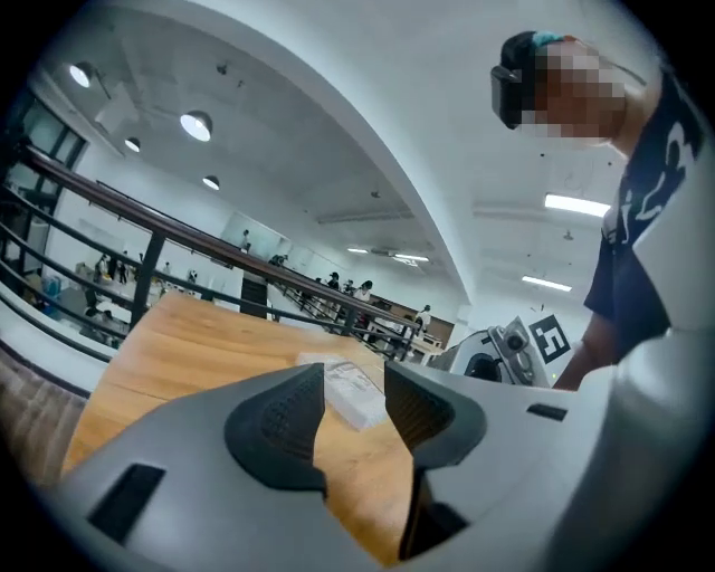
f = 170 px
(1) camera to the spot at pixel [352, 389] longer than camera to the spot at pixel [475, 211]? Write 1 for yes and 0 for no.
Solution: 0
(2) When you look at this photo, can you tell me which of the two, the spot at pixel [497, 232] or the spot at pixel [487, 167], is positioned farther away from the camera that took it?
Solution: Farther: the spot at pixel [497, 232]
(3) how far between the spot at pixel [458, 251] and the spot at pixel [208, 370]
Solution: I'd say 10.5 feet.
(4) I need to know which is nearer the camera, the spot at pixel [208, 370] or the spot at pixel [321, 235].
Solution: the spot at pixel [208, 370]
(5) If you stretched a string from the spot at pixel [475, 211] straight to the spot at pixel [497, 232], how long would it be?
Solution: That's roughly 2.7 feet.
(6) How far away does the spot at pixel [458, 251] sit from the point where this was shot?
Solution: 8.5 feet or so.
